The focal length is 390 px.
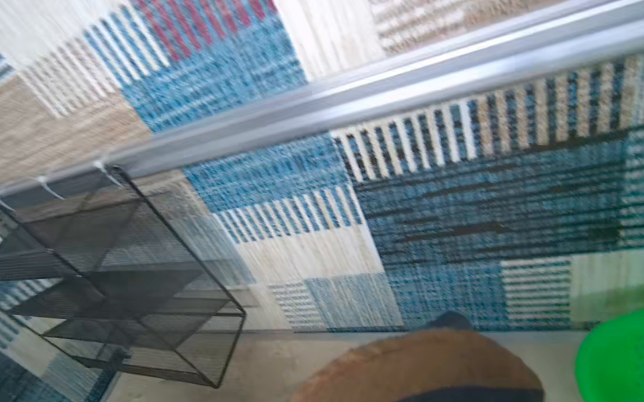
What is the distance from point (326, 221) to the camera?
51.0 cm

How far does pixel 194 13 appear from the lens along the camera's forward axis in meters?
0.370

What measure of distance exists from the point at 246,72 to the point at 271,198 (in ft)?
0.523

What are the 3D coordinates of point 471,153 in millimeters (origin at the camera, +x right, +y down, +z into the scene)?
(147, -41, 411)

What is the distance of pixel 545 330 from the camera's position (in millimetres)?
521

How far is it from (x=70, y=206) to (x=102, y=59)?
0.214m

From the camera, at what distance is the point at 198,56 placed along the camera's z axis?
39.7 centimetres

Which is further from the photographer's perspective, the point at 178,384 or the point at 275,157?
the point at 178,384

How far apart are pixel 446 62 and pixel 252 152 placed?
0.821ft

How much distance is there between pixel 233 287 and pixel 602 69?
1.763ft

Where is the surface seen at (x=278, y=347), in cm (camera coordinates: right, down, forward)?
(-7.7, 23.8, 64.5)

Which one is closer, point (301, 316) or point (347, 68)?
point (347, 68)

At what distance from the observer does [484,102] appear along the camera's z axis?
376 mm

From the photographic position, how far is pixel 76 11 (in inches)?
15.29

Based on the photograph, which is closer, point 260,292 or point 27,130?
point 27,130

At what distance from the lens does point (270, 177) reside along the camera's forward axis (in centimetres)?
48.7

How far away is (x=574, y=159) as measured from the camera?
39.2 cm

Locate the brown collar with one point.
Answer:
(399, 383)
